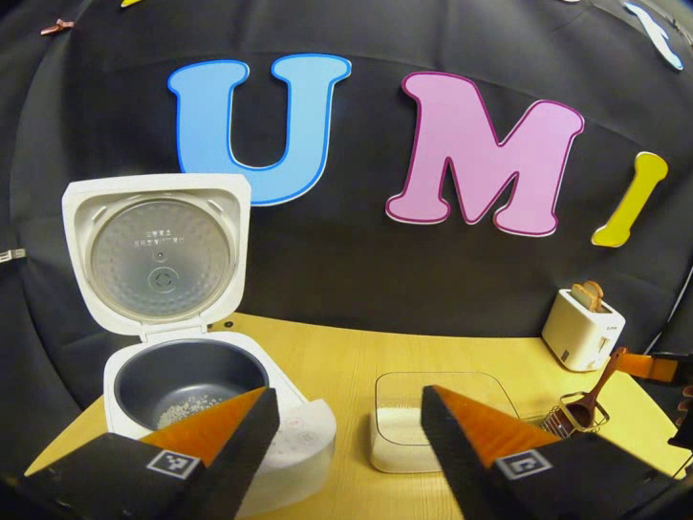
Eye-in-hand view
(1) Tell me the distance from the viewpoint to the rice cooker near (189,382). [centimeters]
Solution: 40.3 cm.
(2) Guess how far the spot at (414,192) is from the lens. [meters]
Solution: 0.506 m.
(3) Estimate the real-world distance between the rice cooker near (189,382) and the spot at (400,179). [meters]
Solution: 0.516 m.
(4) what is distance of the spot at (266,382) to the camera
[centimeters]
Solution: 33.7 cm.
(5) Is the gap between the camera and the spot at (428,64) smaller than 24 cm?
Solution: No.
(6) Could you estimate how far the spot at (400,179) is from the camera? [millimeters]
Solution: 498 mm.
